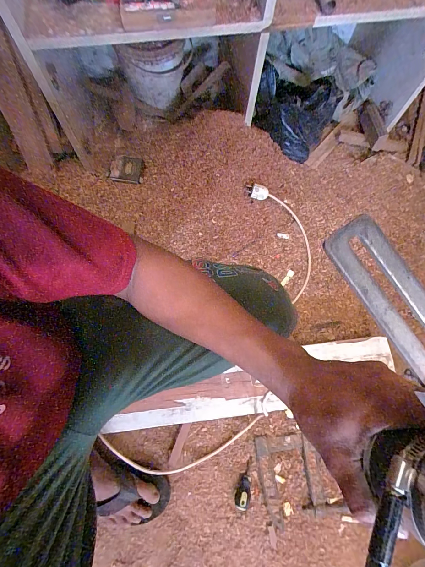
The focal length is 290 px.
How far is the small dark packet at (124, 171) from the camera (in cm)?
79.1
